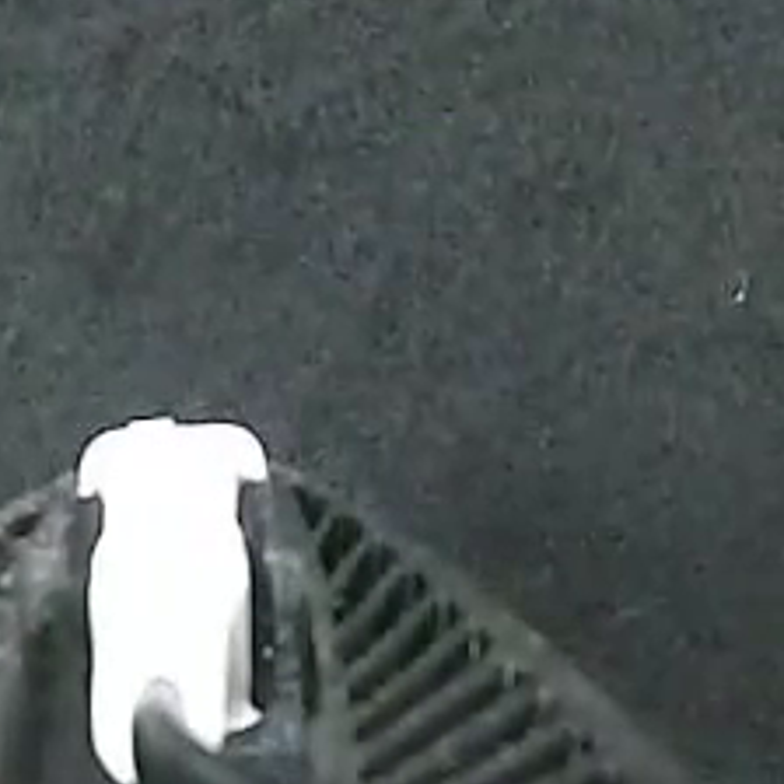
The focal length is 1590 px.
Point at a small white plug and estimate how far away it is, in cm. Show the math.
Position in the image: (173, 572)
Opposite edges: (88, 605), (249, 596)
Size in the image = sqrt((249 - 88)^2 + (605 - 596)^2) = 161 px
True size ≈ 1.2 cm
Distance = focal length * true size / size in the image = 1590 * 1.2 / 161 = 11.9 cm
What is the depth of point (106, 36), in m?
0.205
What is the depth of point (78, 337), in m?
0.199
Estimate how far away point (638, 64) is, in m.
0.216
